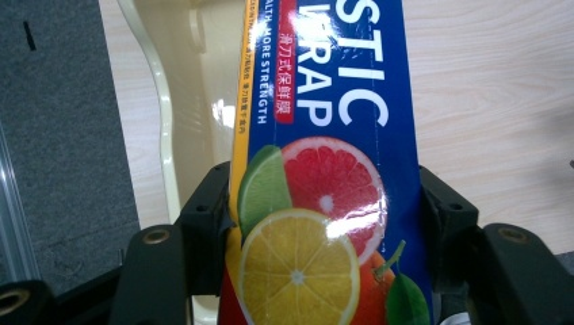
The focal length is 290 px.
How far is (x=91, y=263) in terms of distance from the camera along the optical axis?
1.007 metres

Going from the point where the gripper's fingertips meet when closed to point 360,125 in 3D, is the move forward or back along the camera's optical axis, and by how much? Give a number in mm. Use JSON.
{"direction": "back", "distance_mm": 23}

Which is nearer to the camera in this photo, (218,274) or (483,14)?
(218,274)

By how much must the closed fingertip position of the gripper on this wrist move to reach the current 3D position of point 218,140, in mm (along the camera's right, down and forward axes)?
(-97, -36, 262)

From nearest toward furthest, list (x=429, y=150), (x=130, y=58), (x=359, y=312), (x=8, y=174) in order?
(x=359, y=312) < (x=130, y=58) < (x=429, y=150) < (x=8, y=174)

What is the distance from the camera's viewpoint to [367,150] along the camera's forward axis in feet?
0.290

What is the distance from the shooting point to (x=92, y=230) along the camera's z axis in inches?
39.61

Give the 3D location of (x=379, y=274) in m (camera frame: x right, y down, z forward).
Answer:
(0.025, 0.030, 0.079)

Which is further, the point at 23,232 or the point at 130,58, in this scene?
the point at 23,232

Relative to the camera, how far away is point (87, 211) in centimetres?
100.4

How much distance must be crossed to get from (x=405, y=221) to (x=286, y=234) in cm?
3.4

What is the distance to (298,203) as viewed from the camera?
82 mm

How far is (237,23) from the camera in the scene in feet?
1.255

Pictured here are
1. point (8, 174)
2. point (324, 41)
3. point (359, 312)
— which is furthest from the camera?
point (8, 174)

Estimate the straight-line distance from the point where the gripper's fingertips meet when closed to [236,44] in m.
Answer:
0.323

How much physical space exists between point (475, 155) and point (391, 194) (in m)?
0.410

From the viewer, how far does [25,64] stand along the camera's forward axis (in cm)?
97.8

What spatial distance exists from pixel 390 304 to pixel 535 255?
3.5 cm

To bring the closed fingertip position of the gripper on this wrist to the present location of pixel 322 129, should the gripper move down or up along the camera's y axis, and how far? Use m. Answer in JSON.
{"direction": "up", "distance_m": 0.018}

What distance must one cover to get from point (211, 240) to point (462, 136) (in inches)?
17.19

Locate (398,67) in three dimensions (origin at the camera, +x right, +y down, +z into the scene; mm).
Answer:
(38, -33, 100)

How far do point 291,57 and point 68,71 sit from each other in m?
1.199

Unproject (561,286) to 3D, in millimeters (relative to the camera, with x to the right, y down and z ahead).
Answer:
(51, 23, 54)

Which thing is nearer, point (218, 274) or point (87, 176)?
point (218, 274)

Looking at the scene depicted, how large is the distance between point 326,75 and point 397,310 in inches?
2.81

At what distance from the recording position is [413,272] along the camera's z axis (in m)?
0.080

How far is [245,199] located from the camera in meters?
0.083
